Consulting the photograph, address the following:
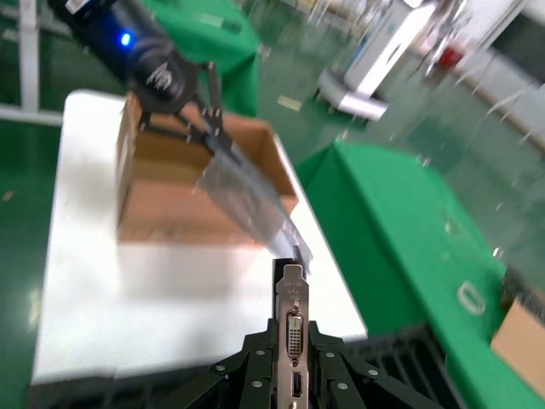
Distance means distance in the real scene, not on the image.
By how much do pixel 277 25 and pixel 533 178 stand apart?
15.012 ft

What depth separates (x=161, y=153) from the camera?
75.5cm

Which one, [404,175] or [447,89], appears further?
[447,89]

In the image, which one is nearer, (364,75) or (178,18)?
(178,18)

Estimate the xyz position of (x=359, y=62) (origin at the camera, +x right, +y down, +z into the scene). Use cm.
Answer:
(81.1, -136.7, 315.0)

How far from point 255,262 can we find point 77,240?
33.5 cm

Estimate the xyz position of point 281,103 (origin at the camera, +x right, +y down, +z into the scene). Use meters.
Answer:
(0.063, -0.917, 2.967)

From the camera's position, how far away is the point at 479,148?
16.724 ft

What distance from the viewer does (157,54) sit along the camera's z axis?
1.131 feet

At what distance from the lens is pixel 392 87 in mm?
5031

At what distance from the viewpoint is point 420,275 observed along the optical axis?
99.6 centimetres

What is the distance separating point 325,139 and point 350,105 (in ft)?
1.906

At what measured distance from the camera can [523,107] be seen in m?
6.069

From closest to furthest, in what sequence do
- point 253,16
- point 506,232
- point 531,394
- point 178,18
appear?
point 531,394 → point 178,18 → point 506,232 → point 253,16

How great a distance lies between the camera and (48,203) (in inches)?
51.80

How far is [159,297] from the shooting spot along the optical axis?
56.2 cm

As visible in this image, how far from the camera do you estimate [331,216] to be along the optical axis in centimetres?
128.3

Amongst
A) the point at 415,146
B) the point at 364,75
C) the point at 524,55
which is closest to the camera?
the point at 364,75

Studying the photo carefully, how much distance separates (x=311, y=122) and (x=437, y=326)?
2.373 m

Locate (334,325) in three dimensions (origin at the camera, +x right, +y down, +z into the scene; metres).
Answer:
(0.126, 0.249, 0.700)

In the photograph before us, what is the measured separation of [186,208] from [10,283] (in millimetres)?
905

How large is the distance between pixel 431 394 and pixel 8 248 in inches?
52.51
